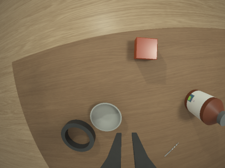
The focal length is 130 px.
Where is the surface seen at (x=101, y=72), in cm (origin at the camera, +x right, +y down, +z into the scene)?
(-2.8, -2.9, 31.4)

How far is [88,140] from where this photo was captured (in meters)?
0.355

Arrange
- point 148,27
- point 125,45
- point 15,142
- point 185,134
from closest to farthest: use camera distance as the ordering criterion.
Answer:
point 125,45 < point 185,134 < point 148,27 < point 15,142

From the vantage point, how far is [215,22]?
30.62 inches

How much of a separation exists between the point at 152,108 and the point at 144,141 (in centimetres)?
11.0

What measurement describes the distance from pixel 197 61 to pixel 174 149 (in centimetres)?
28.7

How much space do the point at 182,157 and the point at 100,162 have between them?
291 millimetres

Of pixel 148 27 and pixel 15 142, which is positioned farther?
pixel 15 142

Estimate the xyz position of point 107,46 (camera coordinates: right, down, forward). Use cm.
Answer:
(-1.3, -9.3, 30.2)

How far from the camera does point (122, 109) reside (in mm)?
328

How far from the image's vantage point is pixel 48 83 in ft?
1.087

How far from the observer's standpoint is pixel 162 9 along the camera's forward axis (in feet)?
2.676

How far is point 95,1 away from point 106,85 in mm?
849

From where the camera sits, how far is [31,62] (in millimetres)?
325

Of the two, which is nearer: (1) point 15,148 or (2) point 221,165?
(2) point 221,165

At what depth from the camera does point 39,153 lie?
1.167m

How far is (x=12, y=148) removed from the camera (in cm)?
122.1
